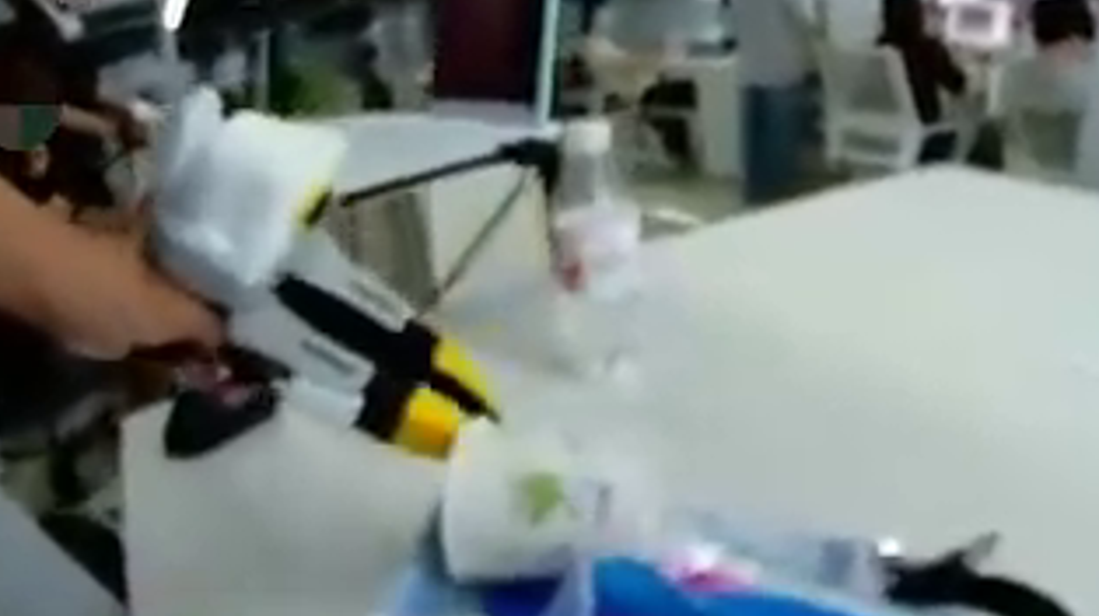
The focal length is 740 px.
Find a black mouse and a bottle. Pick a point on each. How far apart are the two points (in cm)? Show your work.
Black mouse: pixel (204, 421), depth ≈ 47.5 cm
Bottle: pixel (593, 211), depth ≈ 48.8 cm
Offset across the image ≈ 32.0 cm
Depth offset = 48.8 − 47.5 = 1.3 cm
Straight-line distance = √(offset across the image² + depth offset²) = √(32.0² + 1.3²) = 32.0 cm
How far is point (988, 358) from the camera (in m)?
0.502
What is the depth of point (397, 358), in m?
0.331
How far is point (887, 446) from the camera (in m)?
0.416
